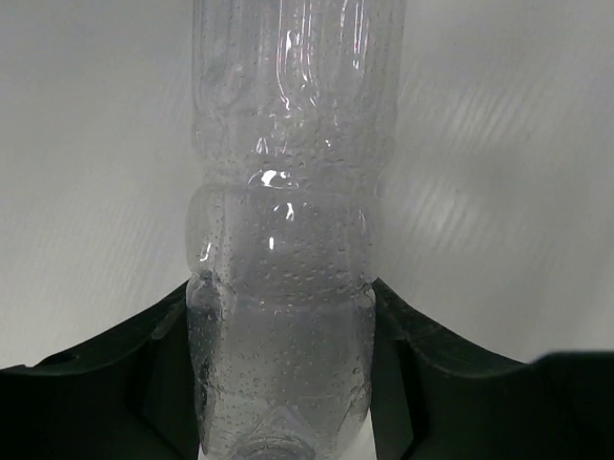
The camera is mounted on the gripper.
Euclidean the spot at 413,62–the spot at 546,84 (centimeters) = 5.2
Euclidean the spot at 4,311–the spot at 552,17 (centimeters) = 25.0
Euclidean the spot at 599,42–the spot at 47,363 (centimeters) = 20.5
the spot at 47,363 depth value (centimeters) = 7.1
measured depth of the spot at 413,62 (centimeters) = 16.0
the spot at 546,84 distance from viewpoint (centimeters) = 15.9
